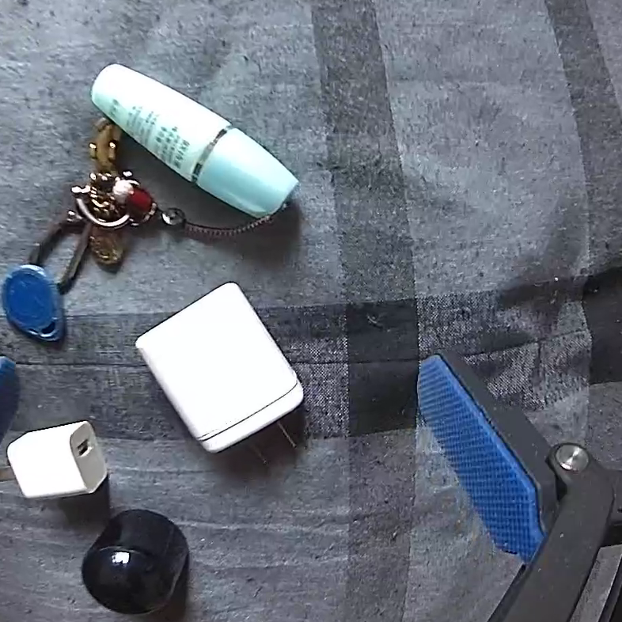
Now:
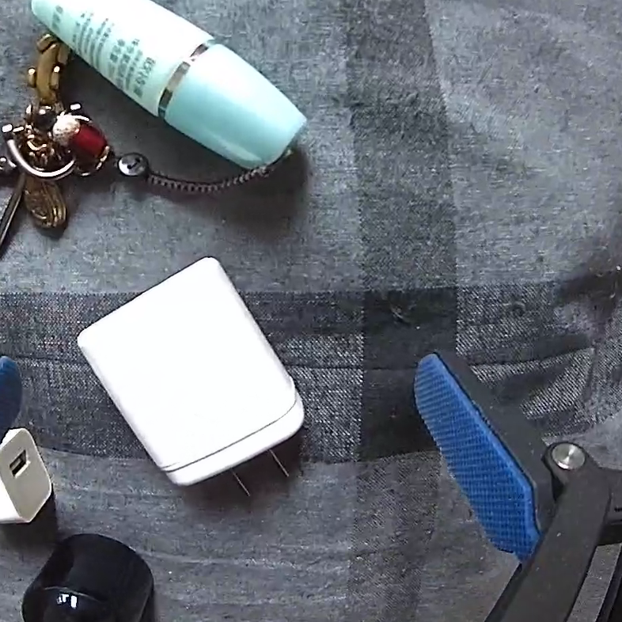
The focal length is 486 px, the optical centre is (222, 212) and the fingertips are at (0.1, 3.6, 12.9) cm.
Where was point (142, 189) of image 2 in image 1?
[180, 234]
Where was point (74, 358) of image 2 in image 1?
[130, 362]
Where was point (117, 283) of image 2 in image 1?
[162, 304]
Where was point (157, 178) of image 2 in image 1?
[191, 226]
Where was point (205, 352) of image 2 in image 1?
[229, 348]
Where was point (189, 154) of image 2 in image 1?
[215, 208]
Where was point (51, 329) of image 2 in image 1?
[111, 341]
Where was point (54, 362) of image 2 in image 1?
[113, 367]
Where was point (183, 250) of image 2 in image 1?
[212, 278]
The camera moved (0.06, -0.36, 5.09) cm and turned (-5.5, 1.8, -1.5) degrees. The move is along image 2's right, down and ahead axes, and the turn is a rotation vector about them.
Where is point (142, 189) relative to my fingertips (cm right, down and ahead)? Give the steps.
Same point in image 1: (180, 234)
Lens distortion: small
With the camera's turn undone = (180, 234) rotated by (5.5, -1.8, 1.5) degrees = (165, 186)
Parallax in x = 165 - 142 = 23 px
Pixels from centre = 165 - 222 = -57 px
Depth = (focal length * move right - pixels from centre * move ahead) / parallax = (486 * 0.06 - (-57) * 5.09) / 23 = (29.16 - (-290.13)) / 23 = 319.29 / 23 = 13.9 cm
Right of the camera = (x - centre x) * depth / focal length = (142 - 222) * 13.9 / 486 = -2.3 cm
Down from the camera = (y - centre y) * depth / focal length = (189 - 212) * 13.9 / 486 = -0.7 cm
From the fingertips = (right, down, depth) - fingertips = (-2.3, -0.7, 13.9) - (0.1, 3.6, 12.9) = (-2.4, -4.3, 1.0) cm
Between the fingers? no
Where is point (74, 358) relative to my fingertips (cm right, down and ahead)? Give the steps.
Same point in image 1: (130, 362)
Lens distortion: large, but it has little effect on this depth
With the camera's turn undone = (130, 362) rotated by (5.5, -1.8, 1.5) degrees = (113, 310)
Parallax in y = 310 - 358 = -48 px
Pixels from centre = 310 - 212 = 98 px
Depth = (focal length * move down - pixels from centre * move ahead) / parallax = (486 * (-0.36) - 98 * 5.09) / (-48) = (-174.96 - 498.82) / (-48) = -673.78 / (-48) = 14.0 cm
Right of the camera ≈ -4.5 cm
Down from the camera ≈ 4.5 cm
From the fingertips = (right, down, depth) - fingertips = (-4.5, 4.5, 14.0) - (0.1, 3.6, 12.9) = (-4.6, 0.9, 1.1) cm
Between the fingers? maybe
